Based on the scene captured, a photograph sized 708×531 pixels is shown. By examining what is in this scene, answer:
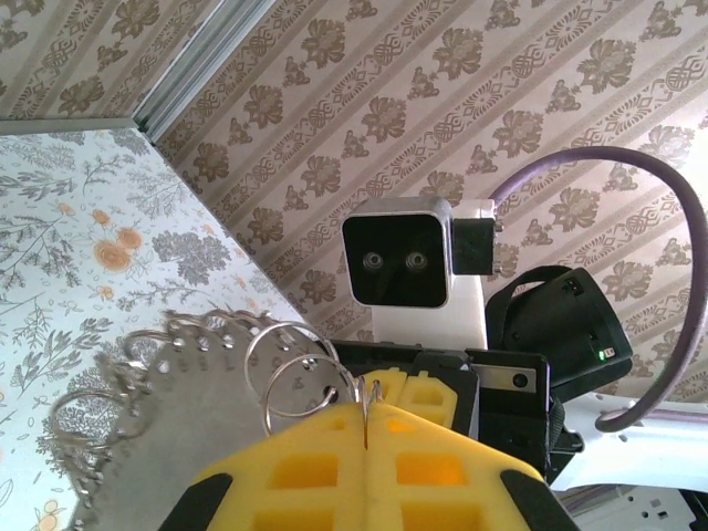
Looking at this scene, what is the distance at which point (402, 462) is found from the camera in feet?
0.231

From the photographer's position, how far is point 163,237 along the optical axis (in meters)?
0.565

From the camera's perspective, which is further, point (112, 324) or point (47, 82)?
point (47, 82)

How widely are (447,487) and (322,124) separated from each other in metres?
0.665

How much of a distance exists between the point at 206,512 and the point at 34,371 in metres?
0.392

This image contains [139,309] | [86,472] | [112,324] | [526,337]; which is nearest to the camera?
[526,337]

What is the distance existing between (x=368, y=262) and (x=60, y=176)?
480mm

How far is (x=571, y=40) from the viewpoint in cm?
56.6

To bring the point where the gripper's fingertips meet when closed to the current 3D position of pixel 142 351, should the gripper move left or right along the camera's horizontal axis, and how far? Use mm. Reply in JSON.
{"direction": "left", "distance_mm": 225}

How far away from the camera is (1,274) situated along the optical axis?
37.9cm

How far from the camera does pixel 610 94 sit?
57.7 centimetres

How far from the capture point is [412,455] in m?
0.071

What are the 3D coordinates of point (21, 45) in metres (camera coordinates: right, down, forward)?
(-0.343, -0.225, 0.436)

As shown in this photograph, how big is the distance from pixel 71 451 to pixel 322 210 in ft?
1.575

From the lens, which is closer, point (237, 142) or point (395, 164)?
point (395, 164)

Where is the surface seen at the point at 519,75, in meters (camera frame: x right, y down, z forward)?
(0.224, -0.264, 0.592)

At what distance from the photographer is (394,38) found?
0.610 meters

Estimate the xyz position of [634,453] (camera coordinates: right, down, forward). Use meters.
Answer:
(0.188, 0.127, 0.290)

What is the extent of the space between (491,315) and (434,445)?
0.192m

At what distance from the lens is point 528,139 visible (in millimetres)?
617

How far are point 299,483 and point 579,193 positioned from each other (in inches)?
26.05

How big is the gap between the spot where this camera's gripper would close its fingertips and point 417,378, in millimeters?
69

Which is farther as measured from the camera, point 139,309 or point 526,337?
point 139,309

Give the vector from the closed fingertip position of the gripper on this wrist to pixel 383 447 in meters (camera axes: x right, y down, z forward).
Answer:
(0.002, -0.004, -0.022)

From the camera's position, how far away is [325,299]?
2.535ft

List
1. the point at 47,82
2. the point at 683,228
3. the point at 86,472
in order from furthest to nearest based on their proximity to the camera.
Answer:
the point at 683,228 > the point at 47,82 > the point at 86,472

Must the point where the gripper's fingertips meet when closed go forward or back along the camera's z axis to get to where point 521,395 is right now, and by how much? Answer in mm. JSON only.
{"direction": "forward", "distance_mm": 82}
